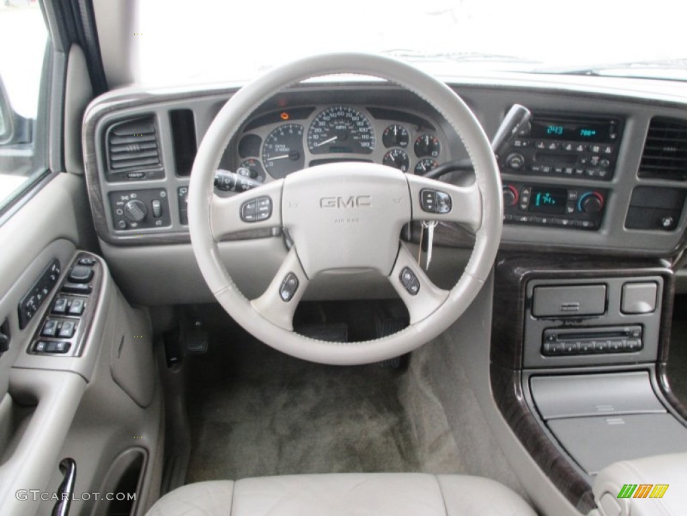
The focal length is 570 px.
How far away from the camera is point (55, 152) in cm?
146

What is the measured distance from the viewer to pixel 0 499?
91 cm

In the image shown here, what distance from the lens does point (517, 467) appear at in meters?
1.40

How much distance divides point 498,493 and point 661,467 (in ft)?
1.38

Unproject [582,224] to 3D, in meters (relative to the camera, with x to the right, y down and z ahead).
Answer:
(0.63, -0.09, 1.51)

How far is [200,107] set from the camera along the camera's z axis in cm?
139

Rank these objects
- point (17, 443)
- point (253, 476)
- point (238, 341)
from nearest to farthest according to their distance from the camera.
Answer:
point (17, 443) → point (253, 476) → point (238, 341)

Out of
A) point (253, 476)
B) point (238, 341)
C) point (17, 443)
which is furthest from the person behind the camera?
point (238, 341)

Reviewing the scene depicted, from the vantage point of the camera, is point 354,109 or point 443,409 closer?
point 354,109

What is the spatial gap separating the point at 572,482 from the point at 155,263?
45.4 inches

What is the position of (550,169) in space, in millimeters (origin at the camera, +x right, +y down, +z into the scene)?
(522, -223, 1439)

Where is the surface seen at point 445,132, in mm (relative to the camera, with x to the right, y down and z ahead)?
(264, -323, 1474)

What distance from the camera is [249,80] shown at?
1.37m

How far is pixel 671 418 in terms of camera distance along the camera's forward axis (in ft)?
4.58

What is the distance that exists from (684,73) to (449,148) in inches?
32.6

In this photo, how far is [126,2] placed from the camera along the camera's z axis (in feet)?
4.91

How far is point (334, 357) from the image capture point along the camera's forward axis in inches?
42.9

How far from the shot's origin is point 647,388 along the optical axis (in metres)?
1.50

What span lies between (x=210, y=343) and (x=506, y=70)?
1.43m

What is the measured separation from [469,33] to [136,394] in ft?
4.53

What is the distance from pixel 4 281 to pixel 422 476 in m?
0.93

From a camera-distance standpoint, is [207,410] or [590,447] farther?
[207,410]

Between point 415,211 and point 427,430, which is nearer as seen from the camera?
point 415,211
